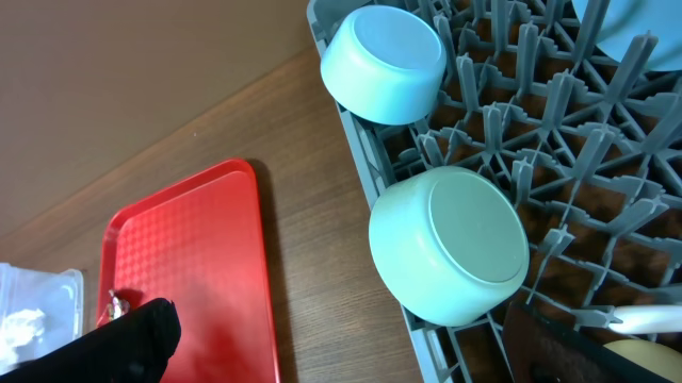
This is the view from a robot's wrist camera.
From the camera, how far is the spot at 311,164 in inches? roughly 17.1in
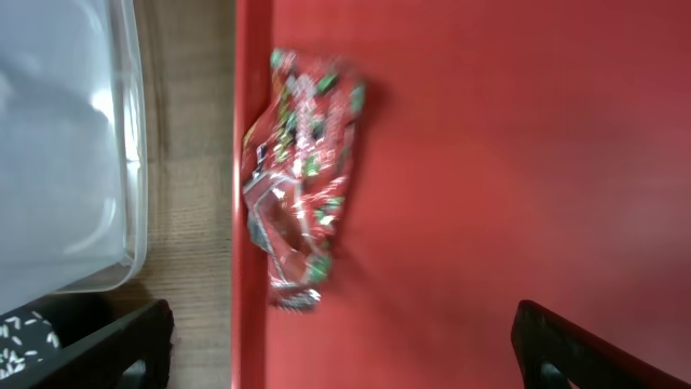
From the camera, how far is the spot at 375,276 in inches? roughly 7.4in
